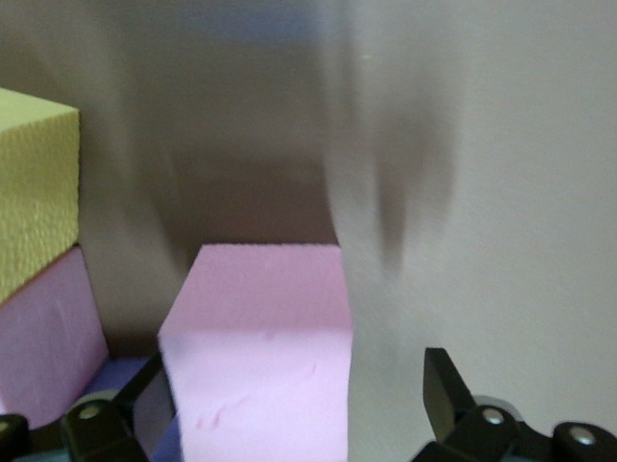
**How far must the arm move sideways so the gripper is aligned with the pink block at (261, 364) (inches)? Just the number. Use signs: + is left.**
+0.4

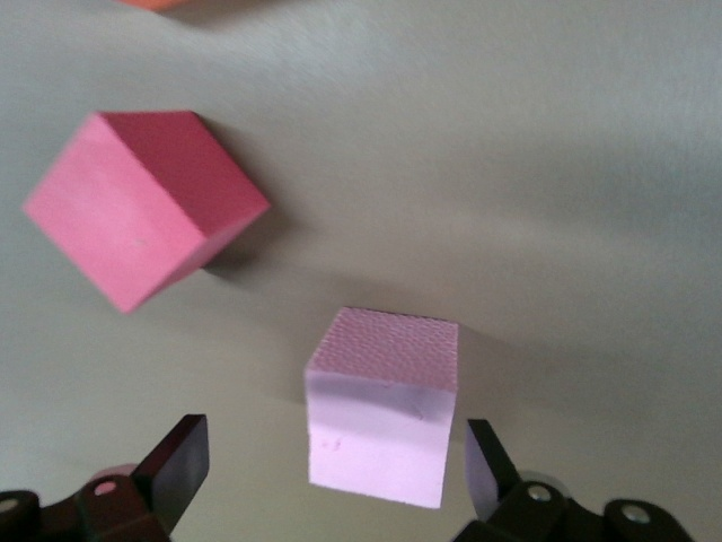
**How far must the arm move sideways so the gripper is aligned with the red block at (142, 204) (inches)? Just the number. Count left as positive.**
+2.9

